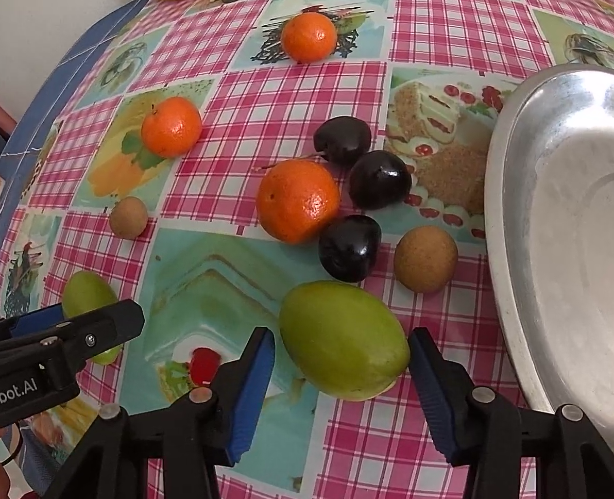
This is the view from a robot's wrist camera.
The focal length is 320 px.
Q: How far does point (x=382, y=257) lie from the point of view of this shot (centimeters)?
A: around 13.6 centimeters
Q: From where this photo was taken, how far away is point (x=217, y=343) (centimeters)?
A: around 14.2 centimeters
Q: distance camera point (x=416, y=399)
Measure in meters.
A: around 0.112 meters
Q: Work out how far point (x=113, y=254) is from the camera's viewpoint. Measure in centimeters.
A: around 18.0 centimeters
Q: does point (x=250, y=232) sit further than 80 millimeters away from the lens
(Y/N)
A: Y
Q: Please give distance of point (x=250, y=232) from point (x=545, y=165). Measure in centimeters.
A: around 15.7 centimeters
